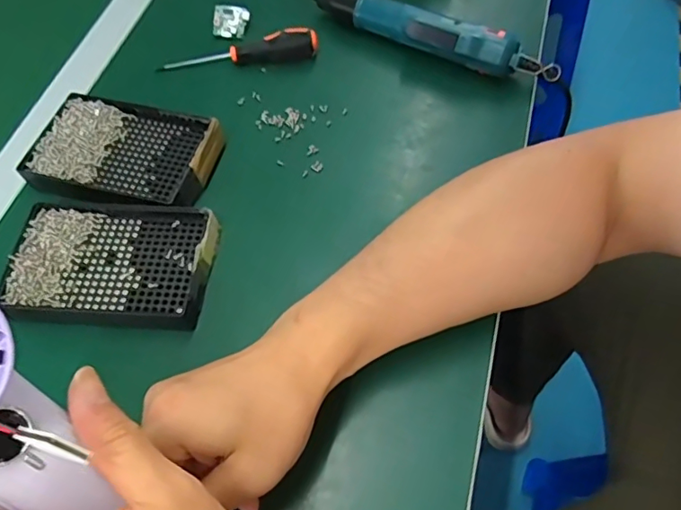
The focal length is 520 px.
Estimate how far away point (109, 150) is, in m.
0.413
